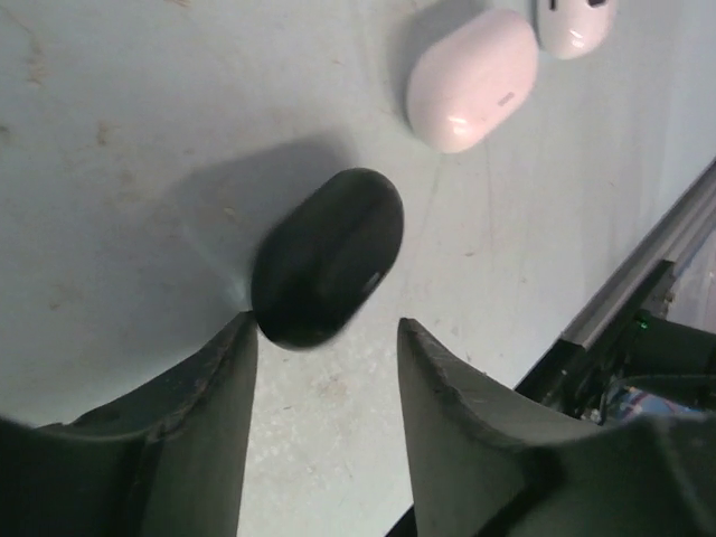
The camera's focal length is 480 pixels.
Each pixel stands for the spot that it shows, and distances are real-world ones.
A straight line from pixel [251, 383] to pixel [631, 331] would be 14.2 in long.
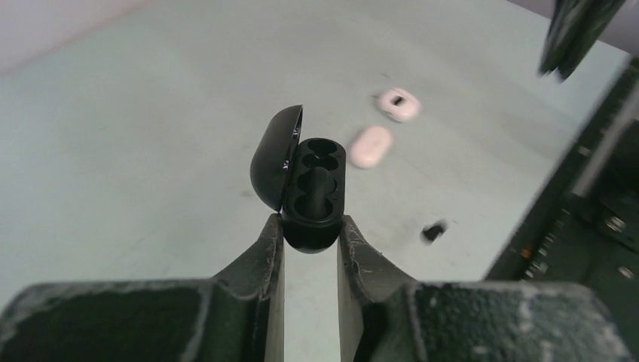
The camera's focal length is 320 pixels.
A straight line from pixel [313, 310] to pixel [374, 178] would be 6.9 in long.
